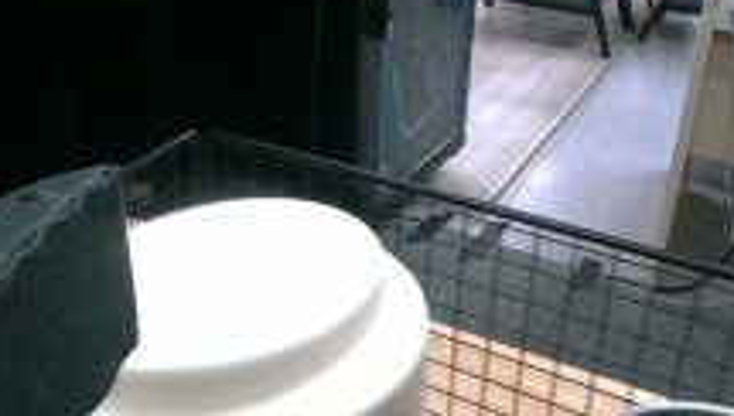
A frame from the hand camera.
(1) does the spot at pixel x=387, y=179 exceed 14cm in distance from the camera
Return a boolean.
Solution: True
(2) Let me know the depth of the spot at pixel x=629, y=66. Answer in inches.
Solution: Approximately 116.4in.
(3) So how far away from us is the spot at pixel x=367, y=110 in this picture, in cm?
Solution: Approximately 147.4cm.
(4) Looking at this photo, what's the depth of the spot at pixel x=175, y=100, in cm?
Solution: Approximately 149.8cm.
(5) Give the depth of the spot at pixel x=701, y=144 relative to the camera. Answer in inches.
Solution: Approximately 55.0in.
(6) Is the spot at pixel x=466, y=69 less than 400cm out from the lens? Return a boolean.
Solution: True
